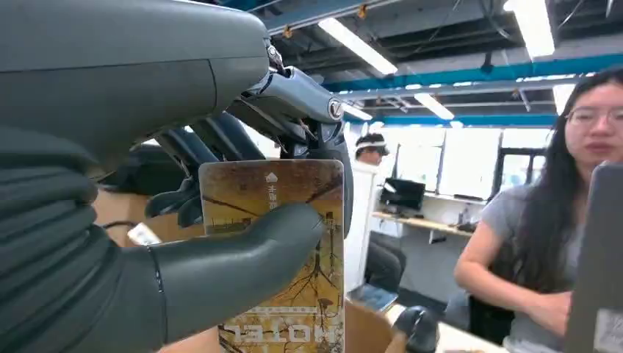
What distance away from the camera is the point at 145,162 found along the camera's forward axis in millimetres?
708

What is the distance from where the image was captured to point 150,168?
712 millimetres

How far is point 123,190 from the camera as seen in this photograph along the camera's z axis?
74.2cm
